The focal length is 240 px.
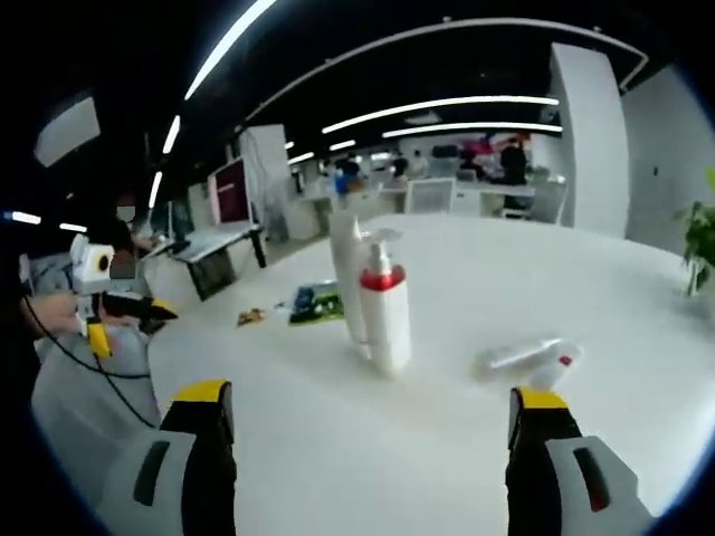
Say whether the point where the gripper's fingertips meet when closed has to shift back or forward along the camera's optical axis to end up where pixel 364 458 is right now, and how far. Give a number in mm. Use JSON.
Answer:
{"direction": "forward", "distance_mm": 46}

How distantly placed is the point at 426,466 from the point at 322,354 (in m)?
0.209

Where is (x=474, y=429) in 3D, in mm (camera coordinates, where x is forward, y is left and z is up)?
(181, -100, -145)

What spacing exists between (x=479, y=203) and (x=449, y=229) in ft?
5.074

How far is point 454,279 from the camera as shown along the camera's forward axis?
18.30 inches

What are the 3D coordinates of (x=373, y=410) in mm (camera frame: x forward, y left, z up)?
(226, -3, -139)

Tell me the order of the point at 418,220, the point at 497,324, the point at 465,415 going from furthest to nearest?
the point at 418,220
the point at 497,324
the point at 465,415

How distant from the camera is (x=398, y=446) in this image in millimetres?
182

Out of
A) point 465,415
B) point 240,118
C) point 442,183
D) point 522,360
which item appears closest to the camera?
point 465,415

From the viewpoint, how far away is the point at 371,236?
0.225 metres

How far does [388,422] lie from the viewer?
0.685 feet

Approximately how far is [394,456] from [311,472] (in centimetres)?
8.0

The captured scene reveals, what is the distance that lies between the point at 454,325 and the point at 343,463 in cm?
24.5

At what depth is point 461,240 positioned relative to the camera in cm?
68.1

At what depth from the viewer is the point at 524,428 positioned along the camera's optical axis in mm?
61

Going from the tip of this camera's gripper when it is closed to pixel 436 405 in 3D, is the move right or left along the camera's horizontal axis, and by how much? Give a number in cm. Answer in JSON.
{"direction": "right", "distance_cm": 5.7}

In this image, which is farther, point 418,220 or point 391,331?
point 418,220

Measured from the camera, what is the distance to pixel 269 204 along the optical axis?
3942mm

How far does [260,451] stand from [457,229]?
83.3cm

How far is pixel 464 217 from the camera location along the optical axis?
96.6 cm

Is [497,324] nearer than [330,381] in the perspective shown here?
No

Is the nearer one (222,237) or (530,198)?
(222,237)

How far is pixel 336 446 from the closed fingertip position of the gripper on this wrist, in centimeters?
13.1

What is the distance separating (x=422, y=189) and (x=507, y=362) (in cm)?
168.3

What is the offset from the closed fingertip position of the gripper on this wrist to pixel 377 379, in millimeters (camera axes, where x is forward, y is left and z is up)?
(139, 4, -64)

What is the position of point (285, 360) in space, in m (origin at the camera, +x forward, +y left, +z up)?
(0.313, 0.124, -0.116)

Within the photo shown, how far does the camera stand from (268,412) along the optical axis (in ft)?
0.752
